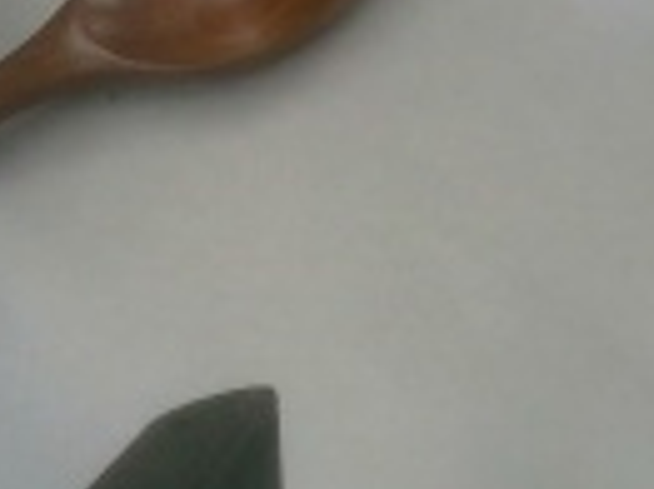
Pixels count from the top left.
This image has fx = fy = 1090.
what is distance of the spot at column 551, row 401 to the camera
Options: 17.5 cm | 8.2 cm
17.5 cm
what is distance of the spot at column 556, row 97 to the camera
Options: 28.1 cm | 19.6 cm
19.6 cm
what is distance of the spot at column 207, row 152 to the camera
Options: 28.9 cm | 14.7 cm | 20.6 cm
20.6 cm
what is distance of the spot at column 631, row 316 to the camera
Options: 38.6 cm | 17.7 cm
17.7 cm
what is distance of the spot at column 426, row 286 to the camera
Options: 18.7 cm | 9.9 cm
18.7 cm
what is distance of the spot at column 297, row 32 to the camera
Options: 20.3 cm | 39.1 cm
20.3 cm
